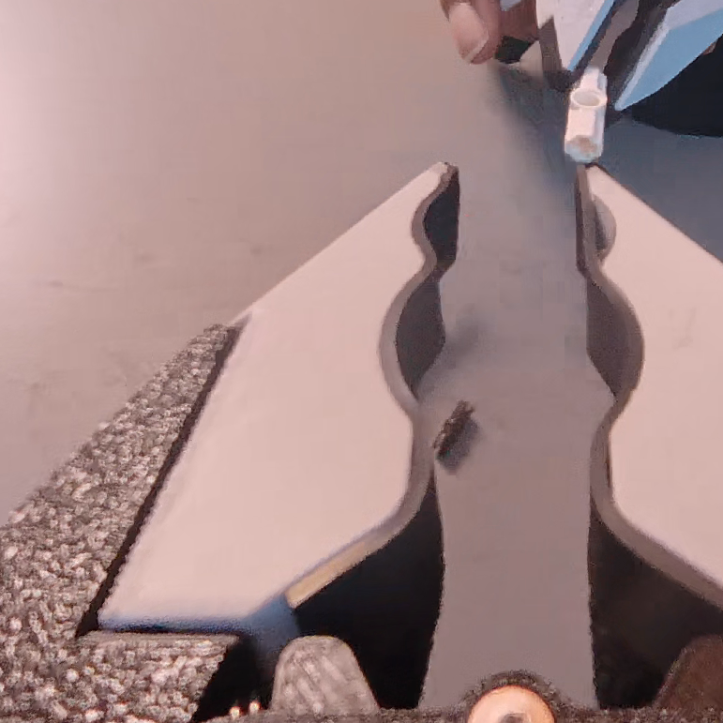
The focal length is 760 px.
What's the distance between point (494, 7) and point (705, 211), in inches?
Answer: 5.7 in
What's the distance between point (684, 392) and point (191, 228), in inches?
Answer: 6.8 in
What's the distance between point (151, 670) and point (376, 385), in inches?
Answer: 1.4 in
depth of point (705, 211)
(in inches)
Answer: 11.1 in
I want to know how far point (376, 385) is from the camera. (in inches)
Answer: 3.5 in
